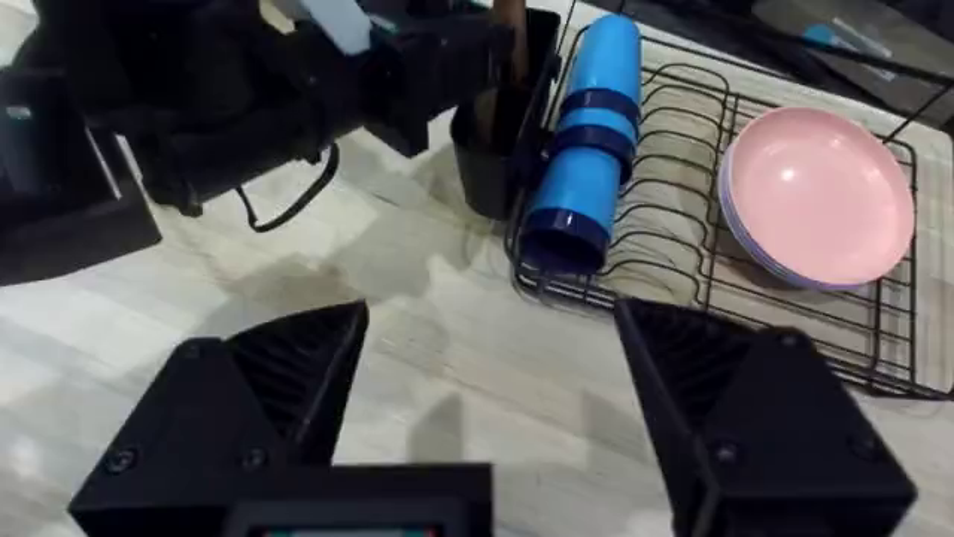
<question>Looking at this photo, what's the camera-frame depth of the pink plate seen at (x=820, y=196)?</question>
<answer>Approximately 20.4in.</answer>
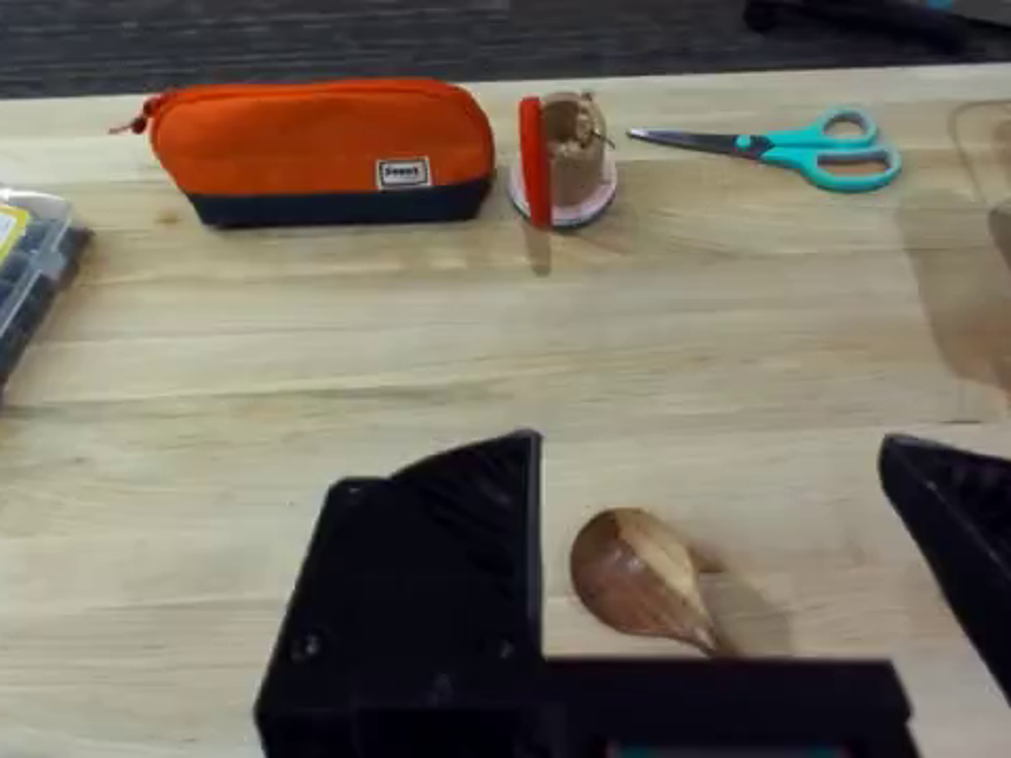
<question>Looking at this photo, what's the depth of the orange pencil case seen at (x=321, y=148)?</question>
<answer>Approximately 20.4in.</answer>
